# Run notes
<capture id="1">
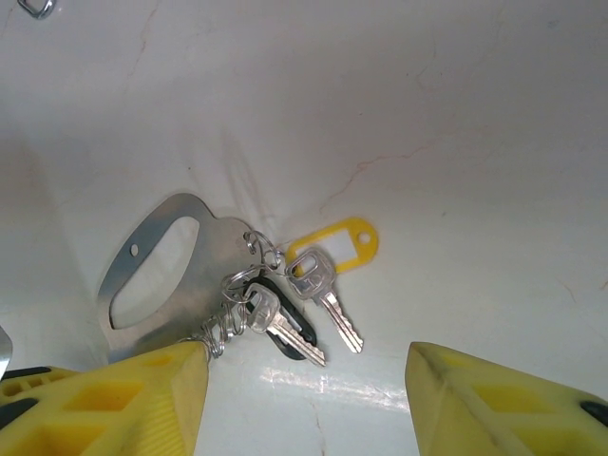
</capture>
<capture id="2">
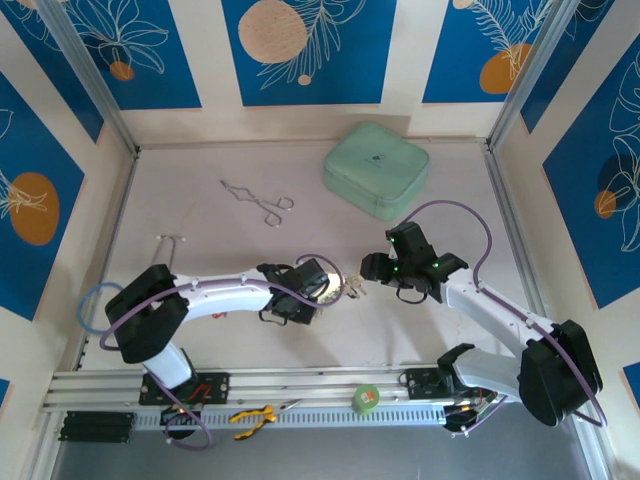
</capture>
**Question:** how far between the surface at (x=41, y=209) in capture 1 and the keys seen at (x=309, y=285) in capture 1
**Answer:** about 23.1 cm

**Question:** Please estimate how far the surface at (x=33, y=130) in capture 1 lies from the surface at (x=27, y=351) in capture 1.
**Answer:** about 17.6 cm

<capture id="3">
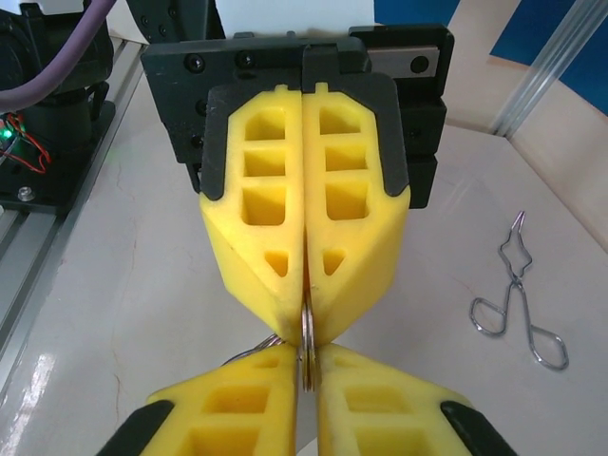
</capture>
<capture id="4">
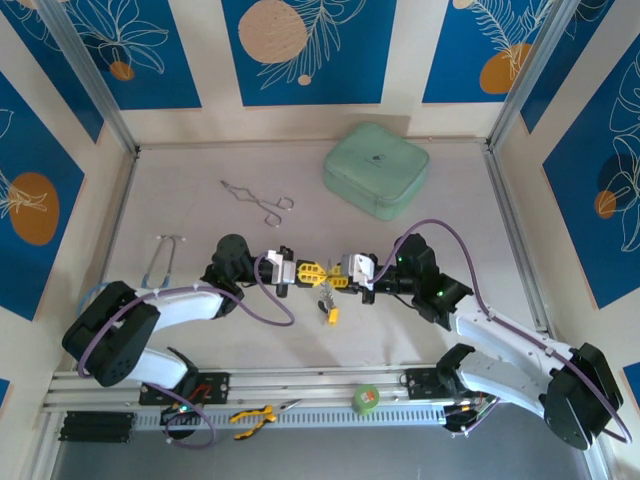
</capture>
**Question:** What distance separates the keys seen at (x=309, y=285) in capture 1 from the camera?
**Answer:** about 18.4 cm

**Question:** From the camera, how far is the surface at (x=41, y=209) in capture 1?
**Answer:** about 28.4 cm

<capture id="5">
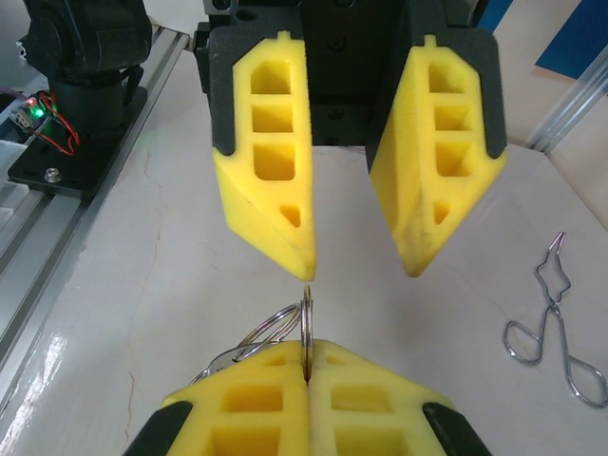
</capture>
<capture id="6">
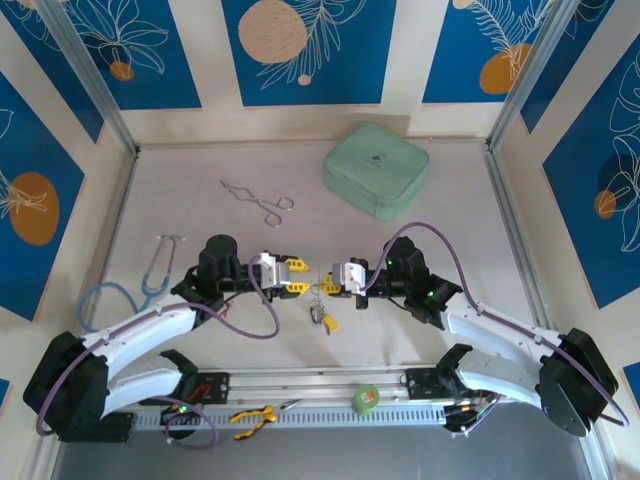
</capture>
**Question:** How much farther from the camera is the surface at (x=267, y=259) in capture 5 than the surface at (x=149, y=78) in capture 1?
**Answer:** 11.7 cm

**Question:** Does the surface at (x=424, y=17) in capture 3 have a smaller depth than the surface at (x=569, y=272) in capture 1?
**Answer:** nope

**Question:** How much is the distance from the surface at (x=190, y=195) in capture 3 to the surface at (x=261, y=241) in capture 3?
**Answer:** about 34.1 cm

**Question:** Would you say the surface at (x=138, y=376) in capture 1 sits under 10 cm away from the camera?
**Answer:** yep

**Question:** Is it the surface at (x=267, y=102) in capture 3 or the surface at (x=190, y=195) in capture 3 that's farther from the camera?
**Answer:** the surface at (x=190, y=195) in capture 3

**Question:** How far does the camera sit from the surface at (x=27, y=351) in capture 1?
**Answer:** about 29.8 cm

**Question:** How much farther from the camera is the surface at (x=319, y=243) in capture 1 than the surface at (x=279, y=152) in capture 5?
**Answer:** 8.3 cm

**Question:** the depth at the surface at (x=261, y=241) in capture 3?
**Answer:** about 8.5 cm

